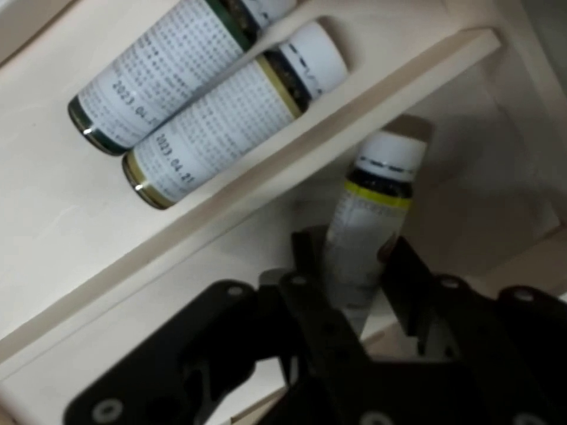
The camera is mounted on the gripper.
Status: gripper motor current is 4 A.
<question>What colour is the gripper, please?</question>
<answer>It is black.</answer>
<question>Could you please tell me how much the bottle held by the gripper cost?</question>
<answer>I'm sorry, but the photo doesn't show what the bottle cost.</answer>
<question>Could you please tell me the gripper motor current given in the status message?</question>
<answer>It is 4 A.</answer>
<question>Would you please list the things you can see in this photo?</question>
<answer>I can see three small labelled bottles with white caps, a pale tray or box with a divider, and a black gripper.</answer>
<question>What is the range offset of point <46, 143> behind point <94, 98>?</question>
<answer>2.1 centimeters.</answer>
